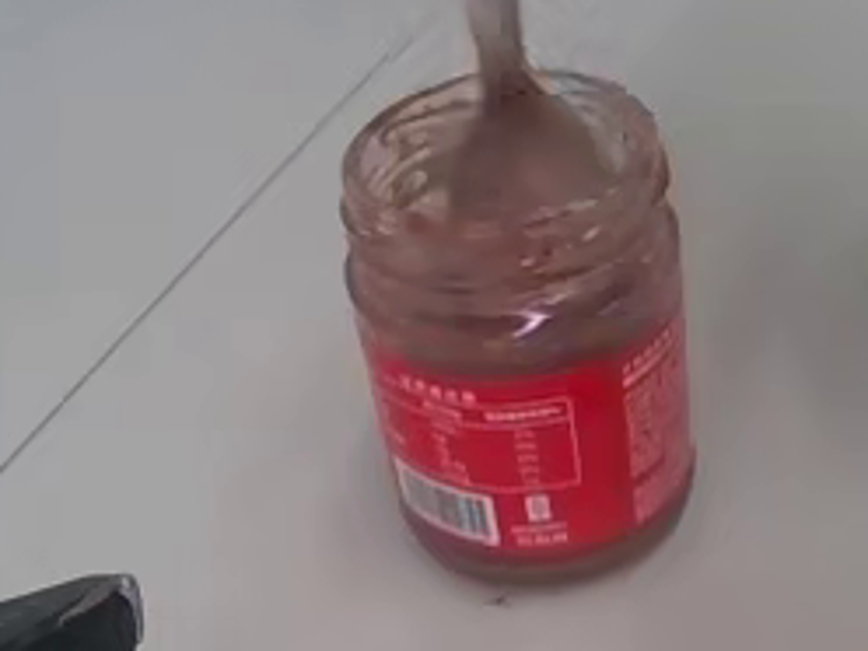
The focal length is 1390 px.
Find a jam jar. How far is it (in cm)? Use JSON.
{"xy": [512, 267], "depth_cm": 21.0}
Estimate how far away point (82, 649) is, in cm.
9.0
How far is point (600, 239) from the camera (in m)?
0.209
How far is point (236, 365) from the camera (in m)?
0.320
